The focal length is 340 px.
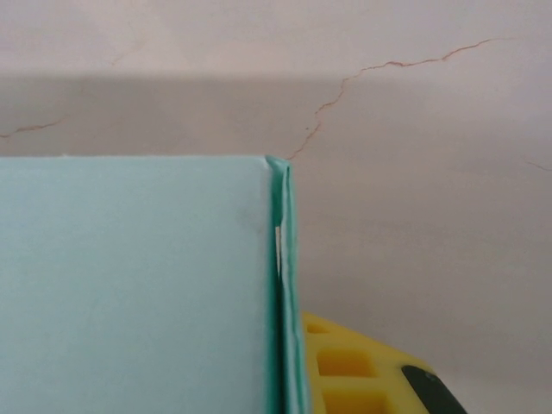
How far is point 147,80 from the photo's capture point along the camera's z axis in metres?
0.190

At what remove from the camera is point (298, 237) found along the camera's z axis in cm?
15.2

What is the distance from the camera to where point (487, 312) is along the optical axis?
0.133 meters

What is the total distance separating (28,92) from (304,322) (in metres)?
0.218

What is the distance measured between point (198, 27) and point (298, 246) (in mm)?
140

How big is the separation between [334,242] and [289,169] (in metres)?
0.040

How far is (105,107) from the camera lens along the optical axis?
7.47 inches

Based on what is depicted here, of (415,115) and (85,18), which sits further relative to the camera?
(85,18)

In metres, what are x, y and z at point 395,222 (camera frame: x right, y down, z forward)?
(0.053, 0.007, 0.148)

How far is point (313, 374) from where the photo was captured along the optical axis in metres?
0.060

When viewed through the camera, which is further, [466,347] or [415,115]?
[415,115]

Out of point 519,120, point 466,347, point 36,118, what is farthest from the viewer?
point 36,118

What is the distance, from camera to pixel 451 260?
0.459ft

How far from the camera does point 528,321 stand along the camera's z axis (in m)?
0.130

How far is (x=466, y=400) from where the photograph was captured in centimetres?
12.6

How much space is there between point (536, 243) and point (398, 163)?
0.063 meters

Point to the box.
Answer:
[129,293]

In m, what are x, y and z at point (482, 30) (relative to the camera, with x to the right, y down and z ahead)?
(0.103, -0.087, 0.166)
